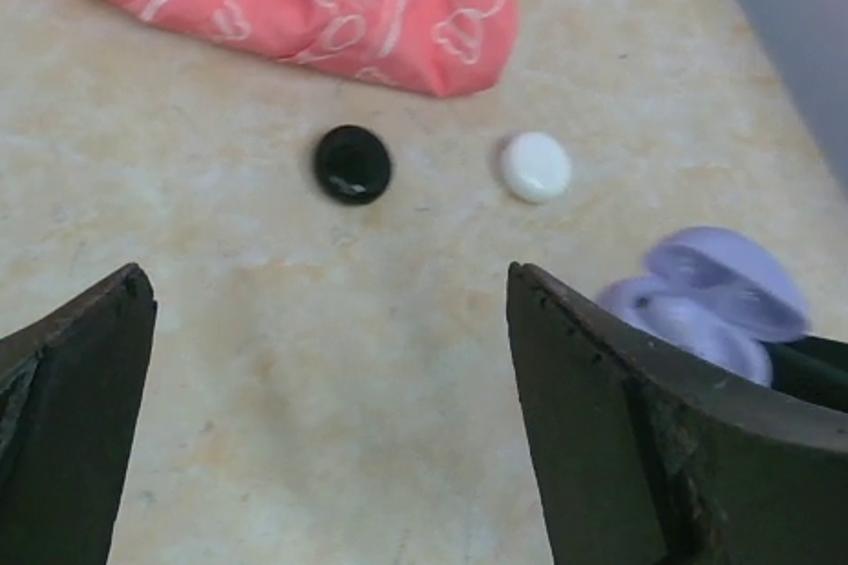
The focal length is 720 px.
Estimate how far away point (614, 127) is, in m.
0.523
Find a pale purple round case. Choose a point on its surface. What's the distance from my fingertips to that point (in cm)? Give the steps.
Where the fingertips would meet: pixel (331, 283), depth ~ 14.9 cm
Pale purple round case: pixel (717, 298), depth ~ 19.3 cm
Forward = object depth - fingertip depth = 19.3 - 14.9 = 4.4 cm
Right of the fingertips ~ 10.5 cm
Down from the fingertips ~ 1.0 cm
Distance = sqrt(forward**2 + right**2 + down**2) = sqrt(4.4**2 + 10.5**2 + 1.0**2) = 11.4 cm
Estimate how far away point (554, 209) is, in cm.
47.4
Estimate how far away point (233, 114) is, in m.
0.419
